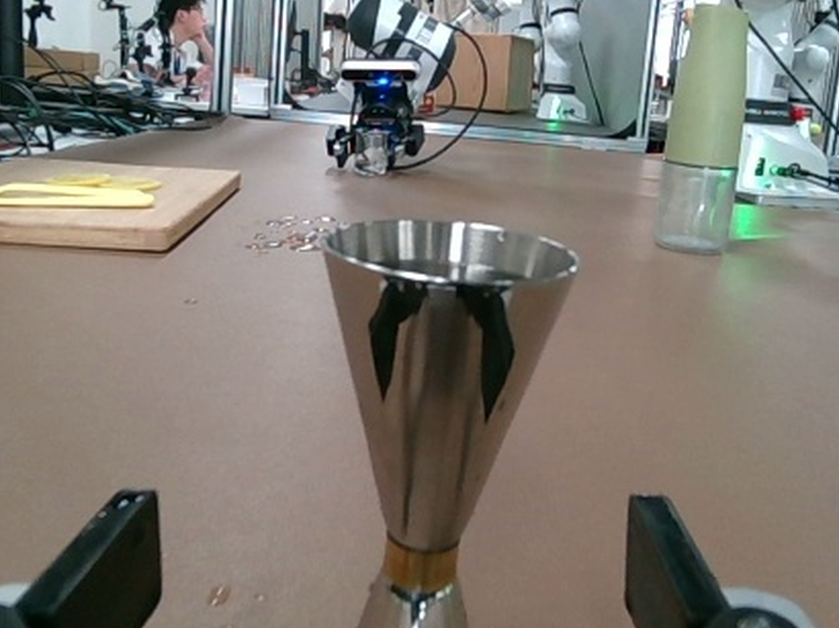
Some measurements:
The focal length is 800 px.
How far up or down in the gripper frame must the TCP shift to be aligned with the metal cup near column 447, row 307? Up 50 millimeters.
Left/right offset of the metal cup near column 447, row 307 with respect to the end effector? Right 10 millimeters.
